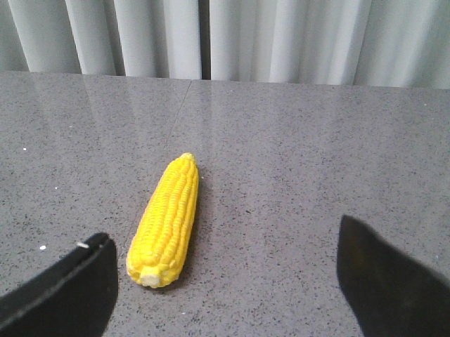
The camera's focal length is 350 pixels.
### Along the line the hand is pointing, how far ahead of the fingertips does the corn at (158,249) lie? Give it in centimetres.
14.6

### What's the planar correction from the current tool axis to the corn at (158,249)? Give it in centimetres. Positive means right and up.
[-5.7, -10.0]

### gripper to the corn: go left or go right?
left

